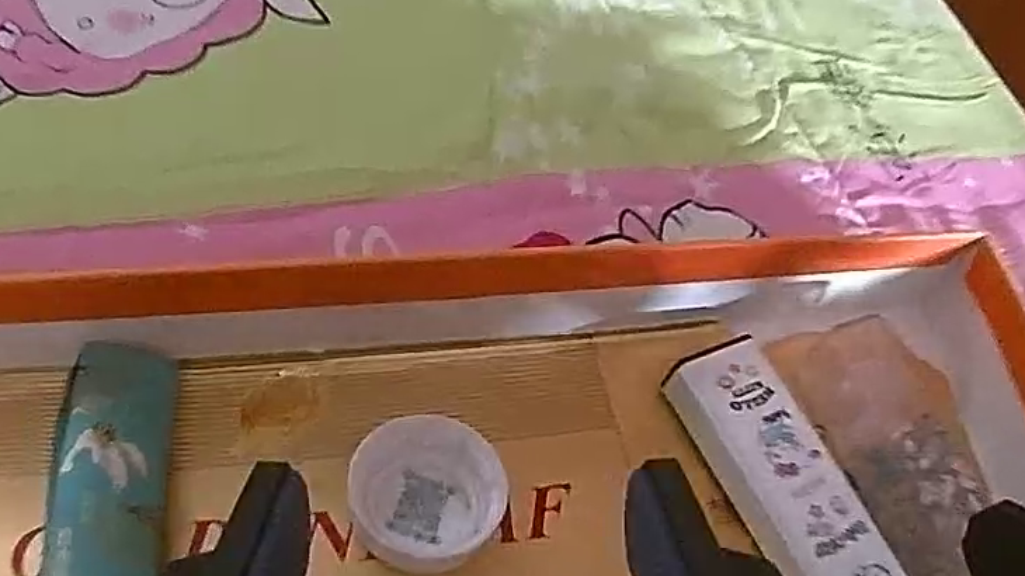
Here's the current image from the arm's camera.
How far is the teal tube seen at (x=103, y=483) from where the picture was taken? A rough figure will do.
It's roughly 15 cm from the lens.
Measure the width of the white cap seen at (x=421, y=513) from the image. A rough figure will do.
My estimate is 3 cm.
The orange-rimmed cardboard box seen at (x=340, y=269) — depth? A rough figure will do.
It's about 17 cm away.
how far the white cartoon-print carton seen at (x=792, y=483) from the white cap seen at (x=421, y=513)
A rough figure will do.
That's roughly 8 cm.
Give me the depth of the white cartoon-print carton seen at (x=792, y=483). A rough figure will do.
Its depth is about 17 cm.
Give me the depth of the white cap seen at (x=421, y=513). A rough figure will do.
Approximately 16 cm.
